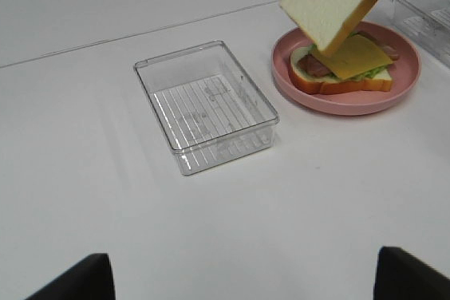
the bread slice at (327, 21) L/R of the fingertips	right
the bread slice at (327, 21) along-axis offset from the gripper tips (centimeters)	41.8
